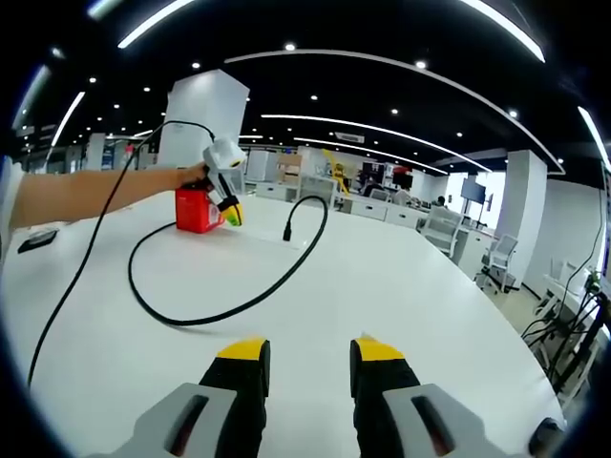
Query: How far off is the spot at pixel (285, 163) from whoever took this picture? No need to be exact.
Result: Roughly 2950mm
Query: Can you tell how far the desk seen at (420, 286) is from the camera? No need to be exact.
Result: Roughly 330mm
Query: Give the 3D distance separating the red box seen at (198, 211) and the desk seen at (420, 286). No need to be exact.
Result: Roughly 477mm
Query: Distance from the spot at pixel (388, 152) to the spot at pixel (284, 251)? No need to be exact.
Result: Roughly 5743mm
Query: Which is closer to where the photo was taken from, the spot at pixel (388, 152) or the spot at pixel (231, 266)?
Result: The spot at pixel (231, 266)
Query: What's the distance to the red box seen at (198, 211) from the camera position? No need to be exact.
Result: Roughly 388mm
Query: Estimate the camera's range to the spot at pixel (284, 251). No need to be exact.
Result: Roughly 398mm
Query: In the actual world, the spot at pixel (266, 191) is how far from the spot at pixel (266, 262)? No need to be exact.
Result: Roughly 2157mm
